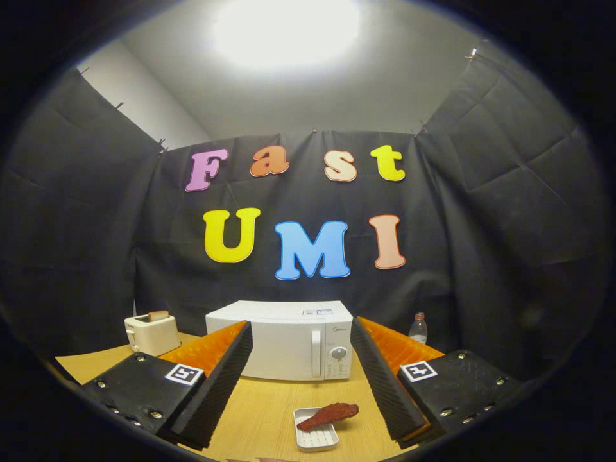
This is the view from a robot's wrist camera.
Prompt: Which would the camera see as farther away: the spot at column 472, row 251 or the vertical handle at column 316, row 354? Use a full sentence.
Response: For the spot at column 472, row 251 versus the vertical handle at column 316, row 354, the deeper object is the spot at column 472, row 251.

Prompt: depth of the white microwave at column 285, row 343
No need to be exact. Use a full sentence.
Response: Relative to the camera, the white microwave at column 285, row 343 sits at a depth of 44 cm.

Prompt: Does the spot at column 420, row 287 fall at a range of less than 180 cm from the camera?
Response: yes

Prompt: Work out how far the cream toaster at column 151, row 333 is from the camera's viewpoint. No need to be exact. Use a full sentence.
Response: The image puts the cream toaster at column 151, row 333 at a depth of 47 cm.

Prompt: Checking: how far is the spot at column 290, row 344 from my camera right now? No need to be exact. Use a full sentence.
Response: The spot at column 290, row 344 sits 44 cm from the camera.

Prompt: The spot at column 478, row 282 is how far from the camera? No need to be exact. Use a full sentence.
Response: Looking through the camera, the spot at column 478, row 282 is about 60 cm away.

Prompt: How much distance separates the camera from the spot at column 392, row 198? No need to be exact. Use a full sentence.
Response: The distance between the lens and the spot at column 392, row 198 is 102 cm.

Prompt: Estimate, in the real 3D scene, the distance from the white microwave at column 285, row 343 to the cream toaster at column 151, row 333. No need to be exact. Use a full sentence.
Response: Measured in 3D, the distance from the white microwave at column 285, row 343 to the cream toaster at column 151, row 333 is 47 cm.

